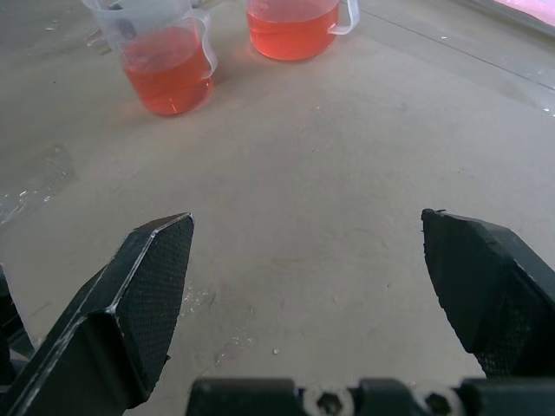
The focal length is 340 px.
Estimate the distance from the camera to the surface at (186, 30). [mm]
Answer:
261
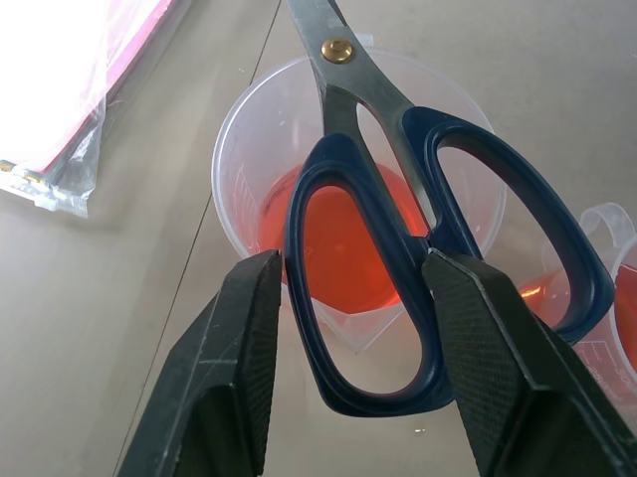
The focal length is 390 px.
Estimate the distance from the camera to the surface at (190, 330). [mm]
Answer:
67
